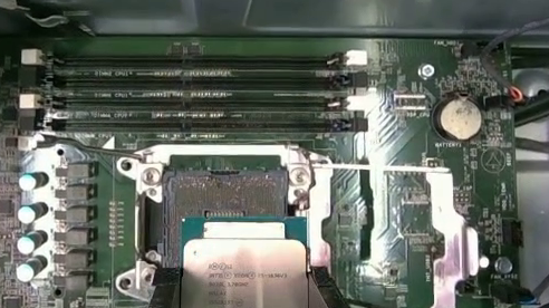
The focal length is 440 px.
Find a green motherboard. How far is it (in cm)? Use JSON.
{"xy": [421, 142], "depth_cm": 21.5}
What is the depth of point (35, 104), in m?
0.197
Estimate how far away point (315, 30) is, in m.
0.211
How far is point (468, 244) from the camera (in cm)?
16.2
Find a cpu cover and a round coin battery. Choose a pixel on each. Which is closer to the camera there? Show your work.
Cpu cover: at (446, 230), depth: about 16.8 cm
Round coin battery: at (454, 117), depth: about 21.0 cm
Depths: 16.8 < 21.0
Answer: cpu cover
